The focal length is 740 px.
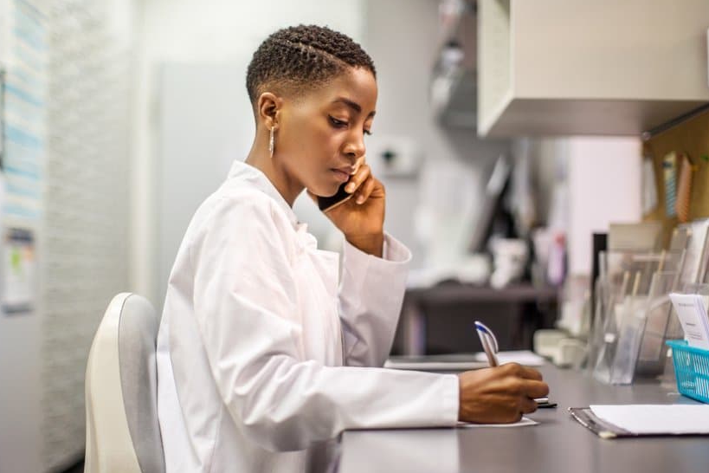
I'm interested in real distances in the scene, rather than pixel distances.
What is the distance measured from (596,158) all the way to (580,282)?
2.07 feet

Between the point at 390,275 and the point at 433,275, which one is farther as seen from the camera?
the point at 433,275

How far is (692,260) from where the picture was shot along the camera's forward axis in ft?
4.09

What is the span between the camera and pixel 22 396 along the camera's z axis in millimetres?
2551

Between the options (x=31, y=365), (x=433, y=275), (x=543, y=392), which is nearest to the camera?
(x=543, y=392)

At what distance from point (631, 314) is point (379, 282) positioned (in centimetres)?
45

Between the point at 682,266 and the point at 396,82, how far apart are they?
2851mm

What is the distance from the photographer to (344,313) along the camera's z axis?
1.19 meters

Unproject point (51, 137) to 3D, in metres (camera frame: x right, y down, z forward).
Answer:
(-1.15, -0.38, 2.82)

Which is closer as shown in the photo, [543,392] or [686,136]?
[543,392]

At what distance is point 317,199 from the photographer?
129cm

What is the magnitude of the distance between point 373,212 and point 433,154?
275 centimetres

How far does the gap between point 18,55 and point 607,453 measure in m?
2.38

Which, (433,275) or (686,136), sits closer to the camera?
(686,136)

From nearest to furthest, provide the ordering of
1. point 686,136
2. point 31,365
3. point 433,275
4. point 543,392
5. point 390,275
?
point 543,392 → point 390,275 → point 686,136 → point 31,365 → point 433,275

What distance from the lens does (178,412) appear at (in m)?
0.96

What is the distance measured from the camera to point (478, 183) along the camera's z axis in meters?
3.90

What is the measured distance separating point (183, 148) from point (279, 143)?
301 cm

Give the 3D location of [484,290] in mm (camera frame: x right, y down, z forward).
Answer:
(505, 210, 2892)

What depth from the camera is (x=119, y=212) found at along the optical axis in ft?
12.0

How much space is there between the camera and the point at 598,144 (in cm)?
245

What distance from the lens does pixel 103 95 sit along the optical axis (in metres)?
3.37

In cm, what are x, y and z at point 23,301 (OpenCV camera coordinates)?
(-114, 22, 256)
